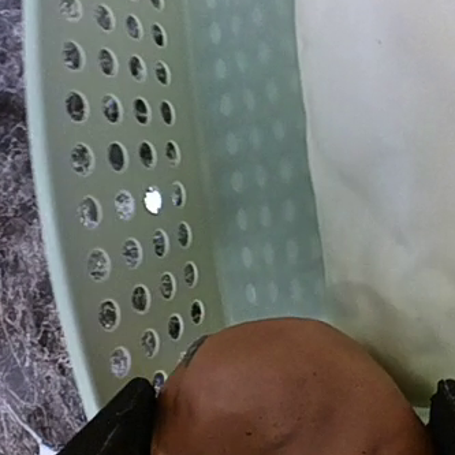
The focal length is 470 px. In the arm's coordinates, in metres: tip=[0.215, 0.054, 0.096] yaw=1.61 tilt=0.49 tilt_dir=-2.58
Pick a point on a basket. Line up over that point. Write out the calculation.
Basket: at (167, 126)
Where the gripper would land: (295, 406)
Offset right in the picture ~ -0.063 m
Offset up in the picture ~ 0.066 m
Picture right, in the arm's axes = (cos(yaw), sin(yaw)) = (cos(1.61), sin(1.61)) = (-0.039, 0.999)
Picture up, in the arm's axes = (-sin(yaw), cos(yaw)) = (-0.999, -0.039)
Move = offset right * picture right + offset up * picture up = -0.063 * (-0.039, 0.999) + 0.066 * (-0.999, -0.039) = (-0.063, -0.066) m
Goal = tip + move = (0.215, 0.054) + (-0.063, -0.066) = (0.152, -0.012) m
Length of the move = sqrt((-0.063)**2 + (-0.066)**2) = 0.091 m
Lined up before moving (within 0.02 m)? 0.091 >= 0.02, so no
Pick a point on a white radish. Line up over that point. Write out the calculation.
White radish: at (422, 120)
Where the gripper would land: (295, 406)
Offset right in the picture ~ 0.024 m
Offset up in the picture ~ 0.062 m
Picture right, in the arm's axes = (cos(yaw), sin(yaw)) = (cos(1.61), sin(1.61)) = (-0.039, 0.999)
Picture up, in the arm's axes = (-sin(yaw), cos(yaw)) = (-0.999, -0.039)
Move = offset right * picture right + offset up * picture up = 0.024 * (-0.039, 0.999) + 0.062 * (-0.999, -0.039) = (-0.063, 0.022) m
Goal = tip + move = (0.215, 0.054) + (-0.063, 0.022) = (0.152, 0.076) m
Length of the move = sqrt((-0.063)**2 + 0.022**2) = 0.067 m
Lined up before moving (within 0.02 m)? 0.067 >= 0.02, so no
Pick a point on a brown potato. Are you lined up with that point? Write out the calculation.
Brown potato: at (276, 407)
Where the gripper would land: (295, 406)
Offset right in the picture ~ 0.001 m
Offset up in the picture ~ 0.010 m
Picture right, in the arm's axes = (cos(yaw), sin(yaw)) = (cos(1.61), sin(1.61)) = (-0.039, 0.999)
Picture up, in the arm's axes = (-sin(yaw), cos(yaw)) = (-0.999, -0.039)
Move = offset right * picture right + offset up * picture up = 0.001 * (-0.039, 0.999) + 0.010 * (-0.999, -0.039) = (-0.010, 0.001) m
Goal = tip + move = (0.215, 0.054) + (-0.010, 0.001) = (0.205, 0.055) m
Length of the move = sqrt((-0.010)**2 + 0.001**2) = 0.010 m
Lined up (within 0.02 m)? 0.010 < 0.02, so yes
